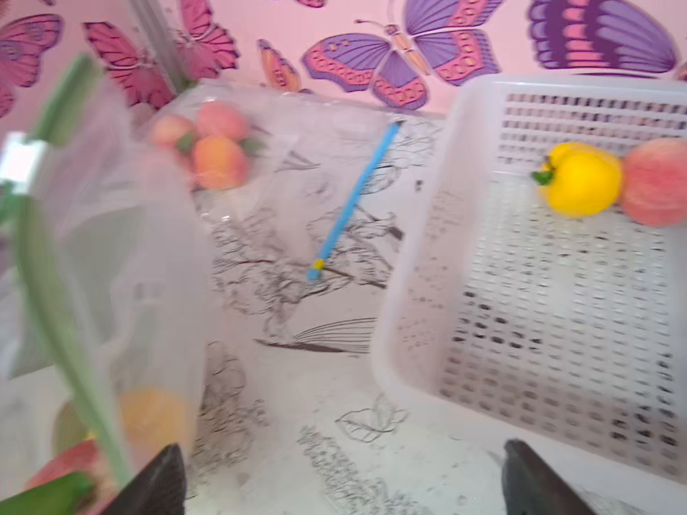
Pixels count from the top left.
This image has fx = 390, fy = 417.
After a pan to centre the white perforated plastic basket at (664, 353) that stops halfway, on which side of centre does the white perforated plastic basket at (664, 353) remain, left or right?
Right

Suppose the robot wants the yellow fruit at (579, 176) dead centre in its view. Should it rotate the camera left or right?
Right

